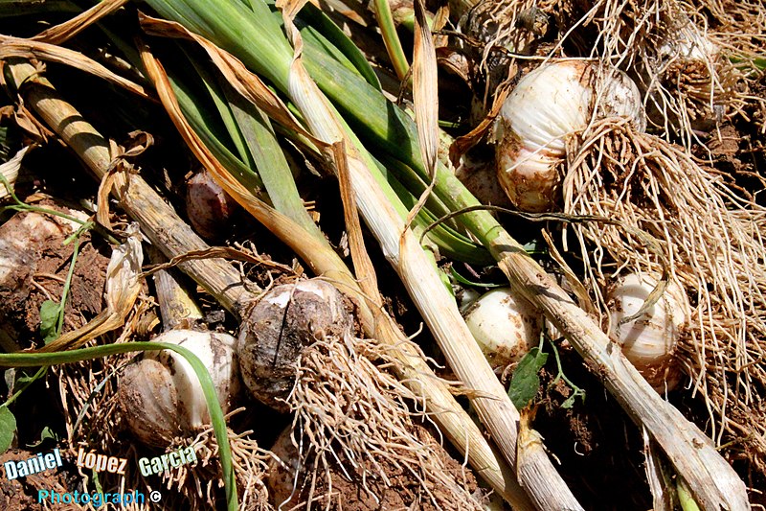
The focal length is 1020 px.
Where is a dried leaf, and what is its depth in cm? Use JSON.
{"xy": [233, 74], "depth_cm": 51.4}
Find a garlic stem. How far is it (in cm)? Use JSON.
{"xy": [172, 297], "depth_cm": 51.6}
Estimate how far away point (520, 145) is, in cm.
52.0
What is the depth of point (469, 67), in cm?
58.6
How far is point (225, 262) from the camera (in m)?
0.510
